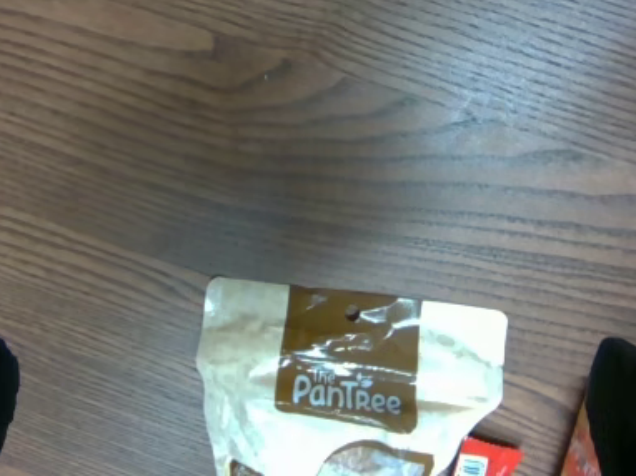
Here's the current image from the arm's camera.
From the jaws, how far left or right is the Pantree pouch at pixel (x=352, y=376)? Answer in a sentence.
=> I'd say 0.030 m right.
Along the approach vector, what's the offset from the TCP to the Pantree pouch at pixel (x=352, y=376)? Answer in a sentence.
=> That'd be 0.129 m.
